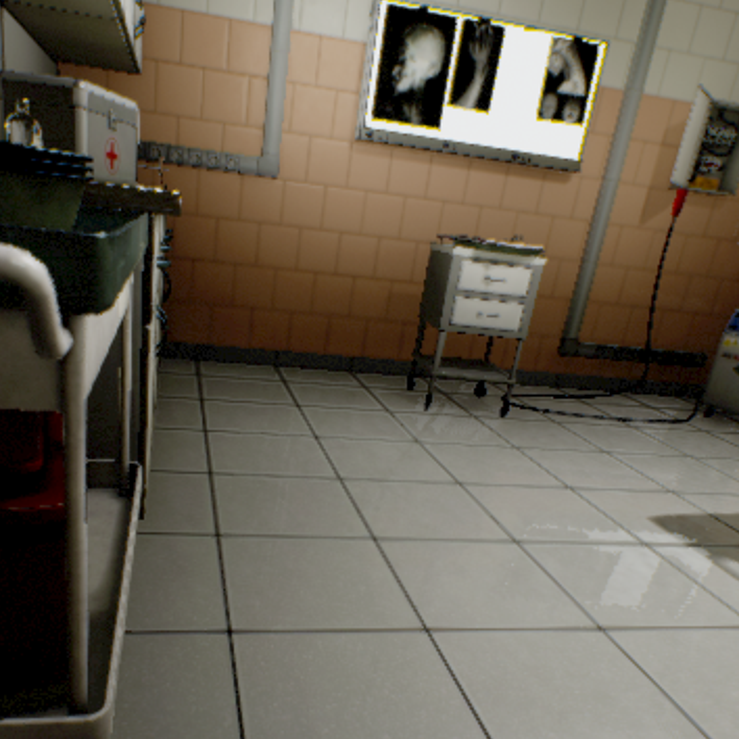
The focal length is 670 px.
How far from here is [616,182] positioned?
15.2 feet

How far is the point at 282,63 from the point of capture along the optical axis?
394 cm

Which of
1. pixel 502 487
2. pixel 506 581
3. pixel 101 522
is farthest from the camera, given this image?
pixel 502 487

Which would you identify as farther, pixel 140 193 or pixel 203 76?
pixel 203 76

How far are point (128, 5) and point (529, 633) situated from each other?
2664 mm

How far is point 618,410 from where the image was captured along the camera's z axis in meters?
4.48

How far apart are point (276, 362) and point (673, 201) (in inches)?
111

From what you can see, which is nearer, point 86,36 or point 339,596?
point 339,596

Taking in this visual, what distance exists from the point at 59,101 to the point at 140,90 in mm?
1874

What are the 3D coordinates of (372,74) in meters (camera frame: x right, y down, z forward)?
(-0.01, -1.59, 4.03)

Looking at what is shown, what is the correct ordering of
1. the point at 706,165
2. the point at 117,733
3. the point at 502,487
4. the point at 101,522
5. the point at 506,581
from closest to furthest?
the point at 117,733
the point at 101,522
the point at 506,581
the point at 502,487
the point at 706,165

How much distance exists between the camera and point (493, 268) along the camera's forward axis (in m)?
3.64

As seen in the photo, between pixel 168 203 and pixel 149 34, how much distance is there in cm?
265

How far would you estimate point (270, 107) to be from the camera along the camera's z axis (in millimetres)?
3968

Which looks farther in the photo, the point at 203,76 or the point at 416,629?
the point at 203,76

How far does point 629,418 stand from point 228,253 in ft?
8.56

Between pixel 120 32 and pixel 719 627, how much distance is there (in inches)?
116

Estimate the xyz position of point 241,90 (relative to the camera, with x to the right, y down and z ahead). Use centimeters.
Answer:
(-73, -150, 395)

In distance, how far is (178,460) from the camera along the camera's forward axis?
2.50 meters

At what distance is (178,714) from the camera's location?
120 cm

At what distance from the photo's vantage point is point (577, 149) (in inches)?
175

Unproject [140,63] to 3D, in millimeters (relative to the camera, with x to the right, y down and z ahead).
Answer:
(-1202, -1545, 3662)

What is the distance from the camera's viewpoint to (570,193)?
4.62 meters
